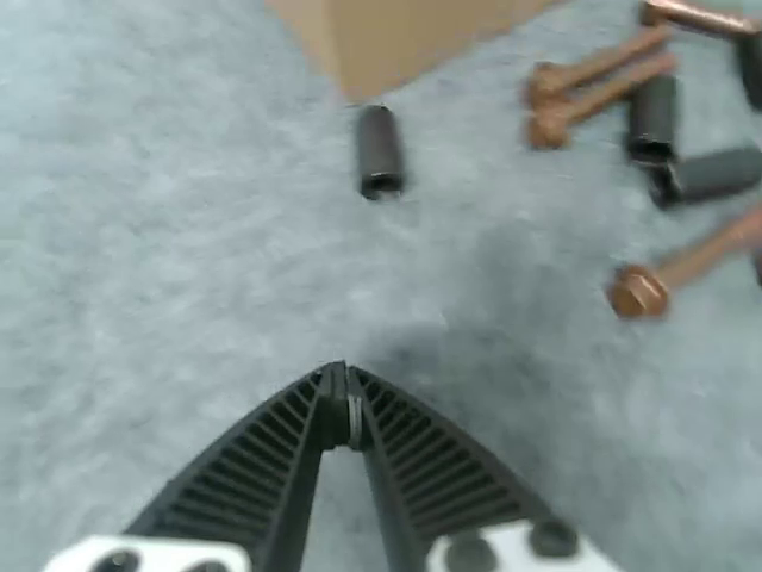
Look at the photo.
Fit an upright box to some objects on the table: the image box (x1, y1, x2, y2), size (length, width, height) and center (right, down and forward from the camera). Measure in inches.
1. black cylindrical tube: [626, 75, 677, 164], [1.4, 0.7, 0.7], [4.1, -2.5, 8.3] in
2. black cylindrical tube: [356, 106, 405, 200], [1.3, 0.7, 0.6], [0.0, -2.0, 8.4] in
3. copper bolt: [527, 54, 677, 149], [2.9, 0.6, 0.6], [3.6, -3.0, 8.6] in
4. copper bolt: [527, 25, 672, 108], [2.8, 0.6, 0.7], [3.6, -3.6, 8.9] in

